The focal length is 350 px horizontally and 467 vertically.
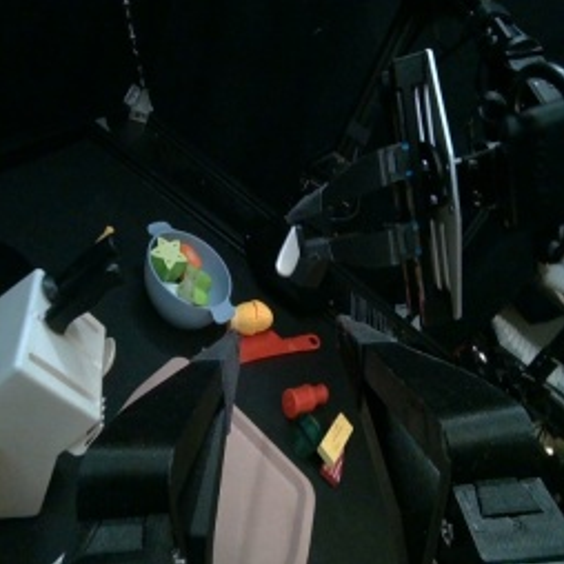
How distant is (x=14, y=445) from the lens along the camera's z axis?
211 mm

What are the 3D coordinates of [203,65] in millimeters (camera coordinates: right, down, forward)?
(-164, -338, 723)

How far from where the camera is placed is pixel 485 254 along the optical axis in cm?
80.9

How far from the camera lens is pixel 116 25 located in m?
0.61

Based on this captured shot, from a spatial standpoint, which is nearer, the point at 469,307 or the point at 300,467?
the point at 300,467

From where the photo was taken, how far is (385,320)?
79.5cm

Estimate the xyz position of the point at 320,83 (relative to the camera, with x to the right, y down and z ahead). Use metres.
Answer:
(0.080, -0.306, 0.714)

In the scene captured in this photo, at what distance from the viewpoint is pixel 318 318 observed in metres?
0.66

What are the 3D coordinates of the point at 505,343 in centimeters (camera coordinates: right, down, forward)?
(56.3, 11.6, 86.8)

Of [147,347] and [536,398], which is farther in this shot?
[536,398]

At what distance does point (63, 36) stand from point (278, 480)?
561 mm

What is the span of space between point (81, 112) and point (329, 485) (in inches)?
24.12

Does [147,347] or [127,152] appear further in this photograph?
[127,152]

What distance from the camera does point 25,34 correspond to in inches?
17.98

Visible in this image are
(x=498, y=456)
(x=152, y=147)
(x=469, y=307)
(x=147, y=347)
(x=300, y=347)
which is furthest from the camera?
(x=469, y=307)

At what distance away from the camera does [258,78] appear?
28.45 inches

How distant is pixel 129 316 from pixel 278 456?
8.93 inches

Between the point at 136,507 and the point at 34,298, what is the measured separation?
0.18 meters

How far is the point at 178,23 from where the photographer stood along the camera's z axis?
697 mm

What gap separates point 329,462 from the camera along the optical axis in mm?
442

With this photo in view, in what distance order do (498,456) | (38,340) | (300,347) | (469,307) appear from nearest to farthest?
(498,456)
(38,340)
(300,347)
(469,307)

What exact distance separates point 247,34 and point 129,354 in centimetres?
53.1

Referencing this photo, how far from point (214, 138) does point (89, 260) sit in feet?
2.00
